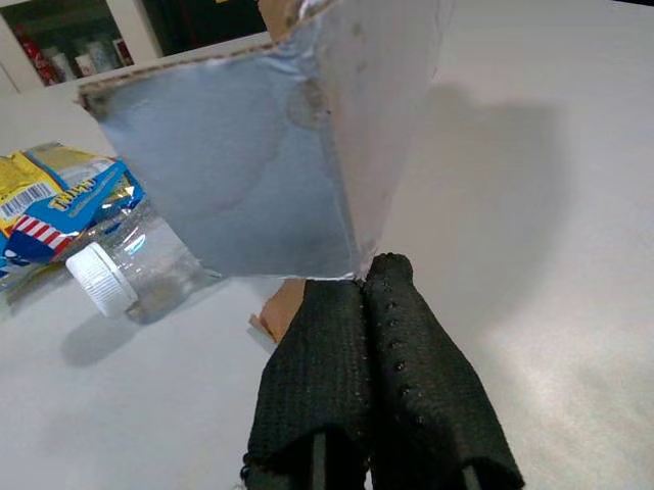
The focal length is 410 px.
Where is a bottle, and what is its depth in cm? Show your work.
Position in the image: (141, 273)
Edge pixels: (109, 235), (169, 311)
Span in pixels = sqrt((169 - 109)**2 + (311 - 235)**2) = 97 px
Physical span ~ 4.3 cm
Distance from the camera = focal length * physical span / span in pixels = 410 * 4.3 / 97 = 18.2 cm
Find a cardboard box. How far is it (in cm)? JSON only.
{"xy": [267, 150], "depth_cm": 6.1}
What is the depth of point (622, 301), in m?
0.15
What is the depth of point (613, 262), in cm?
16.1
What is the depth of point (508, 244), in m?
0.18
